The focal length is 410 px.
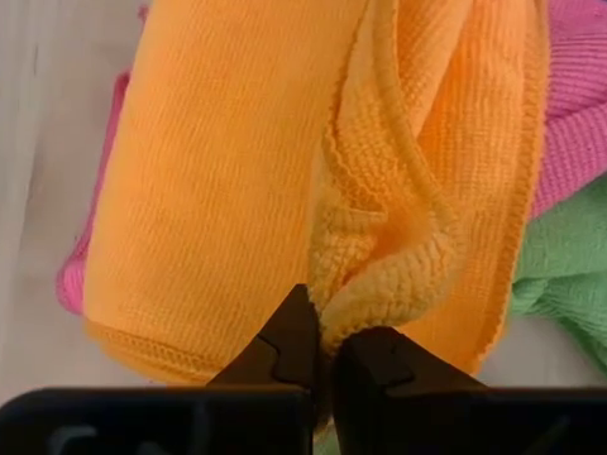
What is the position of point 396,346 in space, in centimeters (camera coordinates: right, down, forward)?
(1.6, 2.0, 7.1)

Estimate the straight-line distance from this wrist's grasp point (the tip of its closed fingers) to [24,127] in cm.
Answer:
16.4

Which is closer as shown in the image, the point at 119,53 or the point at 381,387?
the point at 381,387

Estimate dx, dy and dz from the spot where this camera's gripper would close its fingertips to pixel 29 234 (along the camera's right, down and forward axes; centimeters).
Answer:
(-12.8, -1.6, 6.7)

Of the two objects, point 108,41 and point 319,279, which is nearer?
point 319,279

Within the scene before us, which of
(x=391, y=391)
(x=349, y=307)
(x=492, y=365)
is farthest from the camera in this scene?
(x=492, y=365)

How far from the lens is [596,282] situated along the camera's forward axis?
15.2 cm

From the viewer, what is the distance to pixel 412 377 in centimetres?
6.1

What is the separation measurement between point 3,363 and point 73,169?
0.09m

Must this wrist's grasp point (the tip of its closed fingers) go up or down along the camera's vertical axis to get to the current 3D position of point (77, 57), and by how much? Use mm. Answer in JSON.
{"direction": "up", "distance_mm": 97}

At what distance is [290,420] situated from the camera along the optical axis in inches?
1.36

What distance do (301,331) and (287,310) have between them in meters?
0.01

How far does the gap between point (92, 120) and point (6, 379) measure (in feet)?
0.40

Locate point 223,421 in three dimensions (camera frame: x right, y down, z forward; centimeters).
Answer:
(-0.7, 1.7, 3.4)

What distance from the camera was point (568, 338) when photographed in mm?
172

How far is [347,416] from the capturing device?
3.10 inches

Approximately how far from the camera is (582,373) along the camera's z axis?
6.75 inches

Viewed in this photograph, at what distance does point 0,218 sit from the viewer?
0.18 m

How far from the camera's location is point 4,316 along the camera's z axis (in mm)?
174

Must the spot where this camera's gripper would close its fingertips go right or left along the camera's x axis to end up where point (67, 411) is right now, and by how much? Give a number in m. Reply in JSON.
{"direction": "left", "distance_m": 0.025}

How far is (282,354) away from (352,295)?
2.2 centimetres

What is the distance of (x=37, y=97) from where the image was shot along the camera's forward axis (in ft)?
0.59

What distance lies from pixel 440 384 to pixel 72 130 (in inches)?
7.29

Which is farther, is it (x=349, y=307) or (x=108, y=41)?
(x=108, y=41)

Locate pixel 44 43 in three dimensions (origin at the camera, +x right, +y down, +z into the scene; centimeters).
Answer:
(-12.0, -8.5, 18.3)

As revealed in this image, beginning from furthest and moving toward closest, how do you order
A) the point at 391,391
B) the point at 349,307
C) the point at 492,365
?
the point at 492,365 → the point at 349,307 → the point at 391,391
